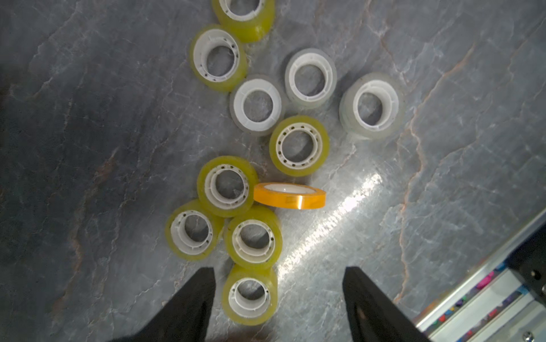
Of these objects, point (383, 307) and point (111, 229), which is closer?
point (383, 307)

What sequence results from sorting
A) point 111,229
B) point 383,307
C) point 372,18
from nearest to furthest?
point 383,307, point 372,18, point 111,229

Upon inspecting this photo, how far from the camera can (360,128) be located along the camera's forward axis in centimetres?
14.9

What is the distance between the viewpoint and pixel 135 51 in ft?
0.537

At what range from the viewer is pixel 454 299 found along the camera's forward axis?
180 millimetres

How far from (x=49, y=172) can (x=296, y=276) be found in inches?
9.63

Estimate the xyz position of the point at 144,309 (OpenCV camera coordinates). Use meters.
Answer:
(-0.129, 0.129, 0.187)

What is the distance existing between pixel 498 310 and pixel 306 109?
257 mm

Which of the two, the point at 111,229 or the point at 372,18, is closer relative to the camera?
the point at 372,18

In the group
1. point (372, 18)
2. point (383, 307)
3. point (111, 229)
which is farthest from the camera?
point (111, 229)

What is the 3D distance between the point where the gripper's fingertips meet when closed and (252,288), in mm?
103

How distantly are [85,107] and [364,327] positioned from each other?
249mm

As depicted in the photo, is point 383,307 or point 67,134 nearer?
point 383,307

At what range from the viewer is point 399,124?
0.149m

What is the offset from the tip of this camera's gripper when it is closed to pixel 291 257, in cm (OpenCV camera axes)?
(1.5, 2.7, 8.3)

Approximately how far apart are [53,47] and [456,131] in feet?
1.161

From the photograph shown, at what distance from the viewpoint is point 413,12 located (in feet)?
0.513

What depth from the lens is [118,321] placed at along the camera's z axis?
7.44 inches

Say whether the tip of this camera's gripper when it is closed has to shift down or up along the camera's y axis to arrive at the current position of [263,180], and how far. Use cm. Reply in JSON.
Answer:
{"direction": "up", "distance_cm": 4.0}

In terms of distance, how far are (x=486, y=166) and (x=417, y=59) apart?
0.350 ft

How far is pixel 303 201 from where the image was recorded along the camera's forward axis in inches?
5.08

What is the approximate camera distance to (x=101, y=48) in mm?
164

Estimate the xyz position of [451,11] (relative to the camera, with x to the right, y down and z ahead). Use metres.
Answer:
(0.143, -0.120, 0.155)

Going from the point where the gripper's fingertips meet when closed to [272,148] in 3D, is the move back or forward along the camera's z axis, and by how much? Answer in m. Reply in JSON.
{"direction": "forward", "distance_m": 0.060}

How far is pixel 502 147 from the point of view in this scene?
165mm

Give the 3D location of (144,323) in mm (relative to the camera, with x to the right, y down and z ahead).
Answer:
(-130, 143, 189)

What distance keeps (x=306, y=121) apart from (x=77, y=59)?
20.4 cm
